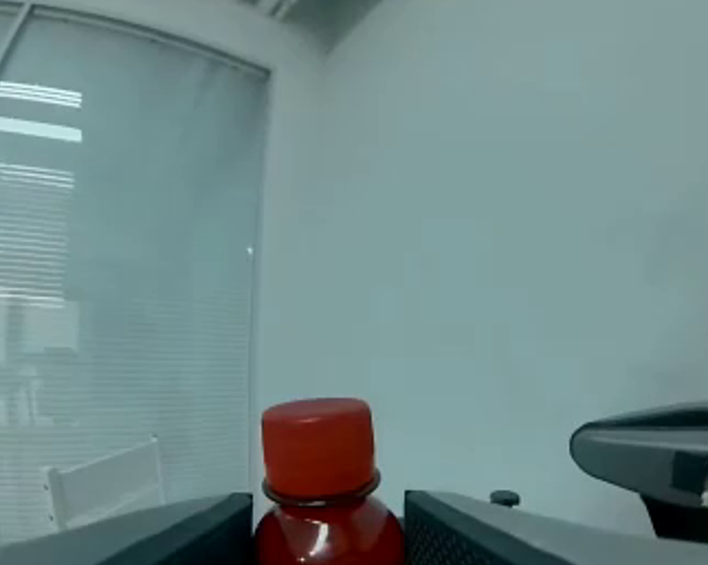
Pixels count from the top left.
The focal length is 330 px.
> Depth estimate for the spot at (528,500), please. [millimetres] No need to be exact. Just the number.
603
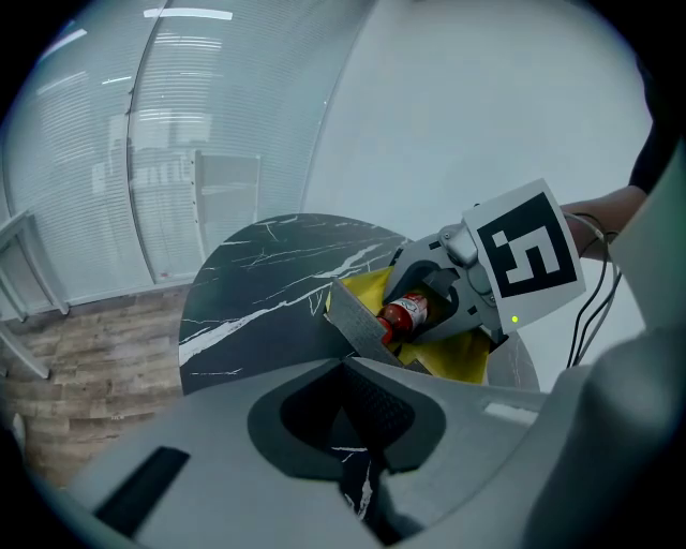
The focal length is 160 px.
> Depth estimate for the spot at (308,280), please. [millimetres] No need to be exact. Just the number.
241
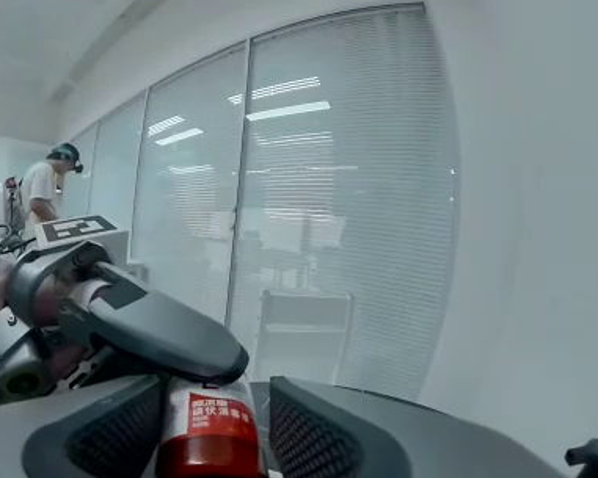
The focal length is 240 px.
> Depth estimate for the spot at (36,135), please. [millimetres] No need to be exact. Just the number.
2344
